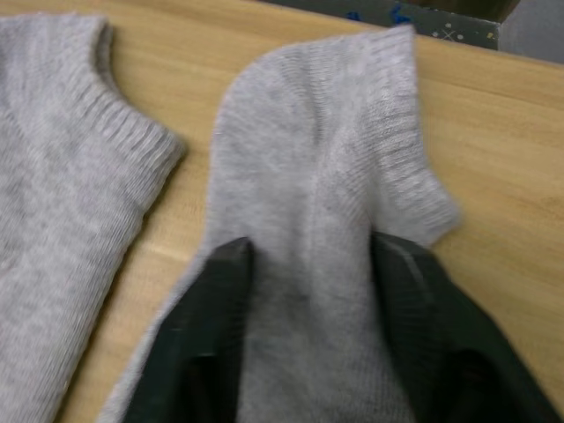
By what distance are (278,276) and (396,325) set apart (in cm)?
3.2

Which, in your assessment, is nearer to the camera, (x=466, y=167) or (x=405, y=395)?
(x=405, y=395)

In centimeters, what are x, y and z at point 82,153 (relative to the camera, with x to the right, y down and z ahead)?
(-6.5, -1.8, 11.2)

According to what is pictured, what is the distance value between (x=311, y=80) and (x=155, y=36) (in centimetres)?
6.8

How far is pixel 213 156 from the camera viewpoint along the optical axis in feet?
0.337

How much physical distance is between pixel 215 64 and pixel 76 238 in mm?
77

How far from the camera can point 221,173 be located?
101 mm

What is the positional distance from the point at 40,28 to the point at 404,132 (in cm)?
13.6

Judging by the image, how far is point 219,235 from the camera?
98mm

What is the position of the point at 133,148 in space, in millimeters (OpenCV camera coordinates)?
(-48, -19, 110)

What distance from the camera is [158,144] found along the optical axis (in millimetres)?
111

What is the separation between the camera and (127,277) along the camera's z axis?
0.106 metres

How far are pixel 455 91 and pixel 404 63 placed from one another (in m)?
0.028

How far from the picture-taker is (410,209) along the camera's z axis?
9.4 centimetres

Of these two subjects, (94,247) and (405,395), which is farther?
(94,247)

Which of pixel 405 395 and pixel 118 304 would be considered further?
pixel 118 304

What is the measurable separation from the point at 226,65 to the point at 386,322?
0.103 meters

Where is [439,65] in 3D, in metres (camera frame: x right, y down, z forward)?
(0.045, -0.041, 0.099)

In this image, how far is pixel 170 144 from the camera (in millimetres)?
111

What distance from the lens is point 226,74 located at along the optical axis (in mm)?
127

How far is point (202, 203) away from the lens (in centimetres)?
11.1
